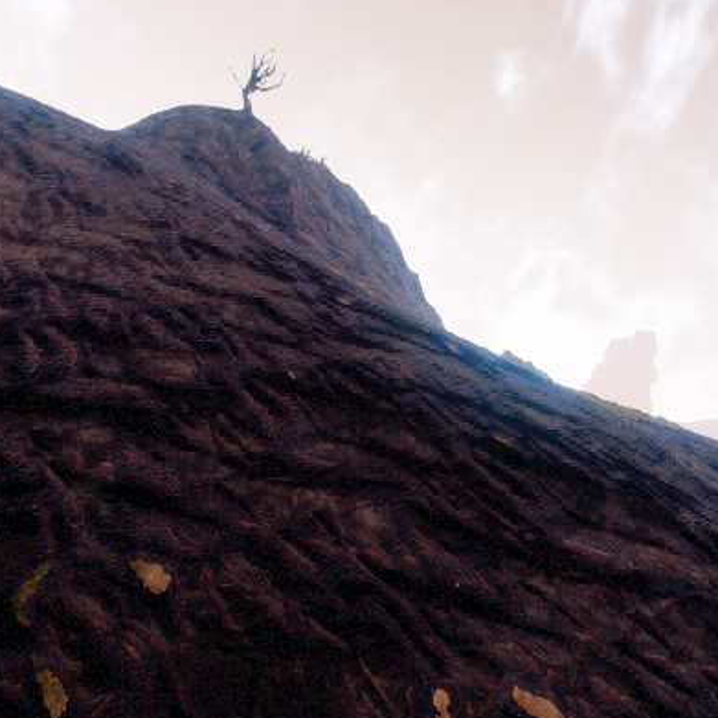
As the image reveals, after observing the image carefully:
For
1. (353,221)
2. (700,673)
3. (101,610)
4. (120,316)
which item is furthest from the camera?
(353,221)

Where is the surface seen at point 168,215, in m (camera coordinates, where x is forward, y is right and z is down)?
(12.61, -4.31, -3.22)

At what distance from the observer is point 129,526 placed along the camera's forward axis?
4.90m

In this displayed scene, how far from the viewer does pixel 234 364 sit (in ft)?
26.3

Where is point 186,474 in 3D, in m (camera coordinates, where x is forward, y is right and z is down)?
(5.76, -1.75, 1.16)

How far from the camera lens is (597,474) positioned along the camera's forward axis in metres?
8.34

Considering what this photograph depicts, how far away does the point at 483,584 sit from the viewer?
563 cm

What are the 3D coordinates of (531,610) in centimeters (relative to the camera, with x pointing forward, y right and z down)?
(553, 147, 220)

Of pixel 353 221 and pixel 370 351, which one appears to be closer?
pixel 370 351

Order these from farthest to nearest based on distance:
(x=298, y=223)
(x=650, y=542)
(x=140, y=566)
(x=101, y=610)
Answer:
(x=298, y=223)
(x=650, y=542)
(x=140, y=566)
(x=101, y=610)

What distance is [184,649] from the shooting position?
398 cm

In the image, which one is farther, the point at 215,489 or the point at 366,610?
the point at 215,489

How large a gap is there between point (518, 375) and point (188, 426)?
22.6ft

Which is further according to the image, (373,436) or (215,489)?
(373,436)

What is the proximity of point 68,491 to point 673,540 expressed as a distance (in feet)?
21.8

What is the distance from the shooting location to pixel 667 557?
7.01 meters

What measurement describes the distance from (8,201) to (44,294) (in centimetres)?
392

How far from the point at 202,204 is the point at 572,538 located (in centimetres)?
1171

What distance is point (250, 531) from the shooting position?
17.4ft

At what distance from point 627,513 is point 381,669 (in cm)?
444

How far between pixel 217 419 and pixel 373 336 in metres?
4.26

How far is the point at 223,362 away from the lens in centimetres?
801

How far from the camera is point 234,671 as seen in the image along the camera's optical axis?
13.0ft
